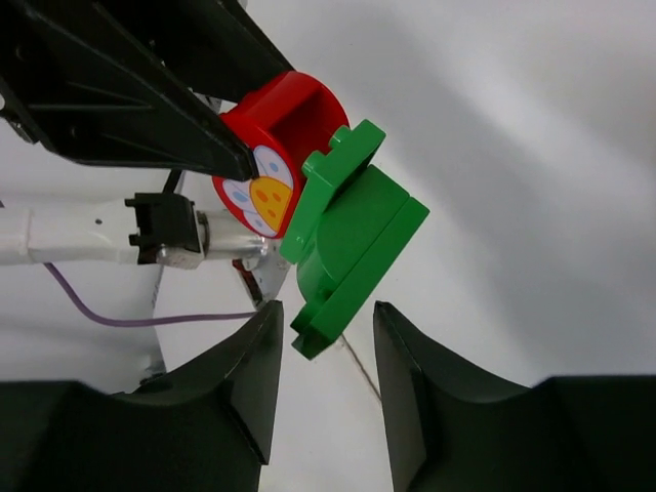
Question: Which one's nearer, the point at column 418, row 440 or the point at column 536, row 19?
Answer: point at column 418, row 440

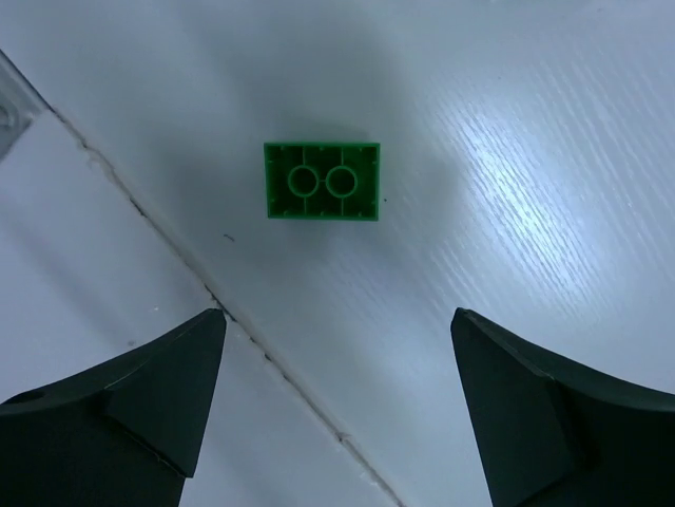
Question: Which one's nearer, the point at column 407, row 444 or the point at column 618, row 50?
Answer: point at column 618, row 50

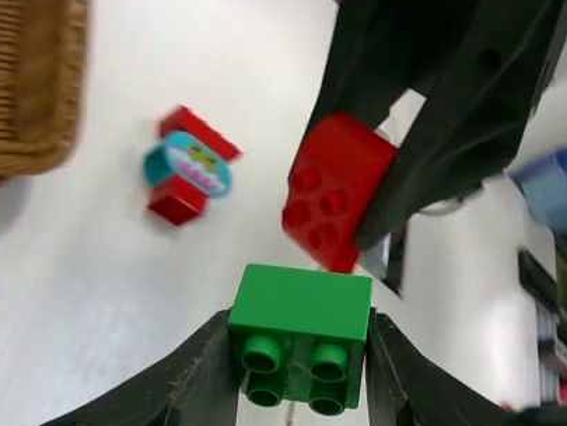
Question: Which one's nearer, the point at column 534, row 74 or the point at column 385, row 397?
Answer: point at column 385, row 397

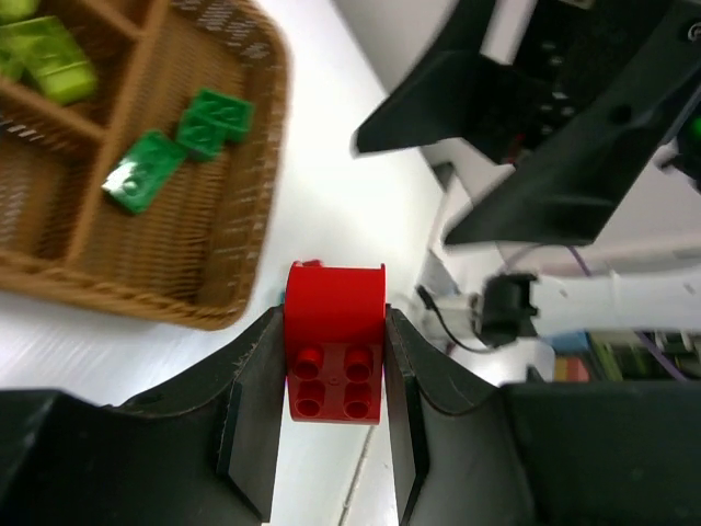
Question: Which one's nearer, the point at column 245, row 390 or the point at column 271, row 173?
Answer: point at column 245, row 390

